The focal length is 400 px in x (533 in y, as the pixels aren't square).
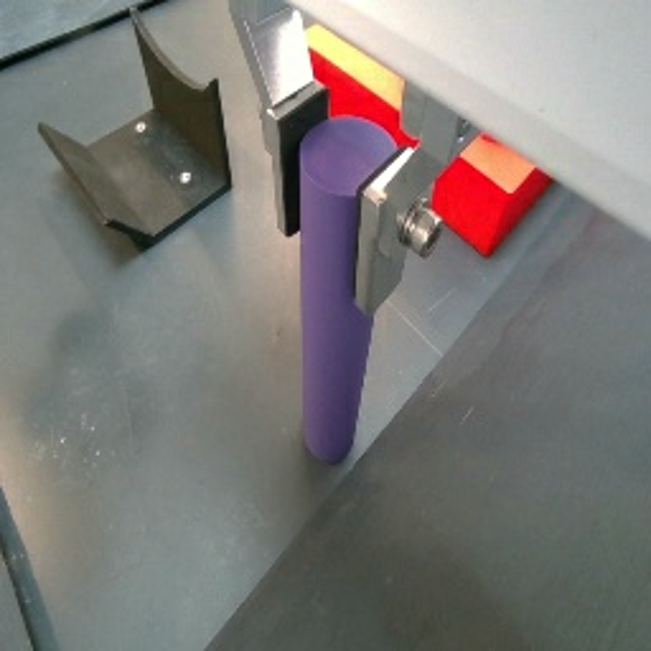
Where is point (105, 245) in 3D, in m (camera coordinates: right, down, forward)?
(-0.170, -0.048, 0.315)

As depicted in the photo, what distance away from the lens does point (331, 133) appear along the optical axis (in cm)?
14.2

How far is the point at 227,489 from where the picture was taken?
9.04 inches

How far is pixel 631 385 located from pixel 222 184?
0.296m

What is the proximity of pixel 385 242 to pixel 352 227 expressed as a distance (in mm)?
15

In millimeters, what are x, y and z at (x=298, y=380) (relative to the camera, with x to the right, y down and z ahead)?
(-13, 27, 263)

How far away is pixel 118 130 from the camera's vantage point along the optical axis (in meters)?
0.372

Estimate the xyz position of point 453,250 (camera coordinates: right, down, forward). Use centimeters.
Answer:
(10.9, -4.5, 31.8)

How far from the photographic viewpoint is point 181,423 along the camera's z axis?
24.8cm

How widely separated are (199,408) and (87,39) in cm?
41.1

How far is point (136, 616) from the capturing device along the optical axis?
200 mm

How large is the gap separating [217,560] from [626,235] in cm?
27.9

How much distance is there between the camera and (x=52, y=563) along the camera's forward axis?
0.210m

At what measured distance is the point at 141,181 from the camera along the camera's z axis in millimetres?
339

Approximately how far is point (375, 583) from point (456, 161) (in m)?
0.235

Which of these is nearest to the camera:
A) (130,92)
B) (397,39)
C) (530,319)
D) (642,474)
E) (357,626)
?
(397,39)

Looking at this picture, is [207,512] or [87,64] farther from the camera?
[87,64]

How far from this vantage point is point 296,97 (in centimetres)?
13.6

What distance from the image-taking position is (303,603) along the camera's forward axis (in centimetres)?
17.1

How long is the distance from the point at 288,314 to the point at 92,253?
162mm

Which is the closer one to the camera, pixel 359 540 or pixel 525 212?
pixel 359 540

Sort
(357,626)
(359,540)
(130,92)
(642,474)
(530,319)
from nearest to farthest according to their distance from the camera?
1. (642,474)
2. (357,626)
3. (359,540)
4. (530,319)
5. (130,92)

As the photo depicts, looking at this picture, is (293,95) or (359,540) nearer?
(293,95)
